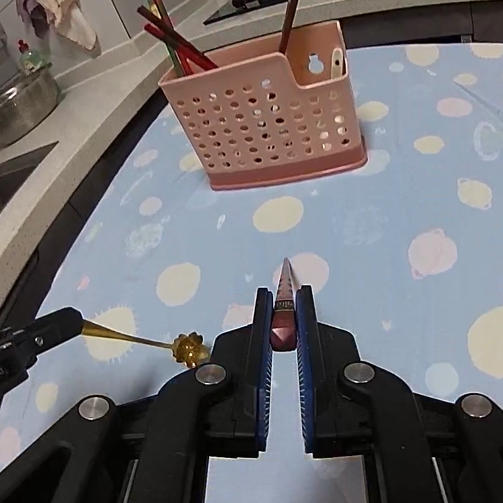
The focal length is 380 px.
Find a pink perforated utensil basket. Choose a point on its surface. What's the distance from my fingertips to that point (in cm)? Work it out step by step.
Where the fingertips would meet: at (289, 311), depth: about 12.9 cm
Pink perforated utensil basket: at (261, 121), depth: about 36.6 cm
Forward = object depth - fingertip depth = 36.6 - 12.9 = 23.7 cm
Right of the fingertips: about -2.5 cm
Down from the fingertips: about -12.2 cm
Distance = sqrt(forward^2 + right^2 + down^2) = sqrt(23.7^2 + (-2.5)^2 + (-12.2)^2) = 26.8 cm
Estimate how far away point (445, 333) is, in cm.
24.0
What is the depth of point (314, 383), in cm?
7.6
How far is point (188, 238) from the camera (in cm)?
39.3
